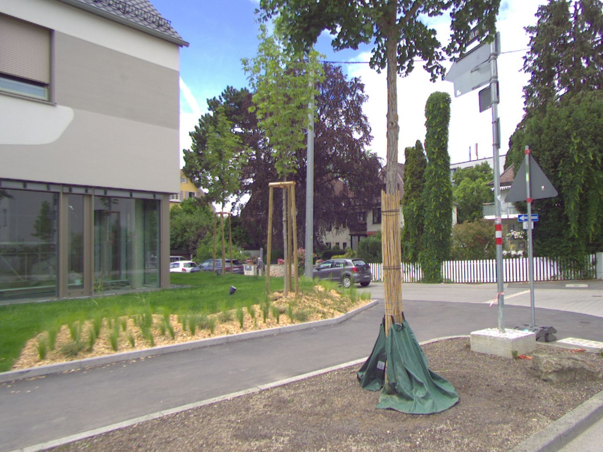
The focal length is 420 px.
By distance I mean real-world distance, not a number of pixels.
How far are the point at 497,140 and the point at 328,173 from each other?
115 feet

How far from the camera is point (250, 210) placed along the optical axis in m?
38.9

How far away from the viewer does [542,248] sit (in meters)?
18.1

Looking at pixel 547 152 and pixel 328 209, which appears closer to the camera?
pixel 547 152

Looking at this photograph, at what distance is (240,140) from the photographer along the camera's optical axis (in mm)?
15711

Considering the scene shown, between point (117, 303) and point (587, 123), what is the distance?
1760 cm

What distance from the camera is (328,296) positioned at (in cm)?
992

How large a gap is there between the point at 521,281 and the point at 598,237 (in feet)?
12.4

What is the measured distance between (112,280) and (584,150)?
17763 mm

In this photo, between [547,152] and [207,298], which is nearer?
[207,298]

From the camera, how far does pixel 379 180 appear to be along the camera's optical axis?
39.2 m

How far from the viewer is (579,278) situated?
57.9 feet

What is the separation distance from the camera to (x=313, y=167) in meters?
16.3

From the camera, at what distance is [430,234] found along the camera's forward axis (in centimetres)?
2043

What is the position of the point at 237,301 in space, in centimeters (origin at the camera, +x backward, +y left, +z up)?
(-806, 121, -137)

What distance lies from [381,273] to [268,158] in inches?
647

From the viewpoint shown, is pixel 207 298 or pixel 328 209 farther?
pixel 328 209

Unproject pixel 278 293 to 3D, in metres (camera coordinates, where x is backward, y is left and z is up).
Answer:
(-8.86, 0.47, -1.37)

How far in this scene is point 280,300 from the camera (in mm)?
8518

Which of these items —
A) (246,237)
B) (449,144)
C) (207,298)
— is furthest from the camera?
(246,237)

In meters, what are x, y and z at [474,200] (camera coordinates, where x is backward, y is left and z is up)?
(-57.23, -23.92, 3.32)

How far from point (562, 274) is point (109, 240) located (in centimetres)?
1862

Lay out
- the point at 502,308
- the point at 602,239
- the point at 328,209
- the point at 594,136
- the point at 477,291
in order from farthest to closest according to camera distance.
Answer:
the point at 328,209 > the point at 602,239 > the point at 594,136 > the point at 477,291 > the point at 502,308
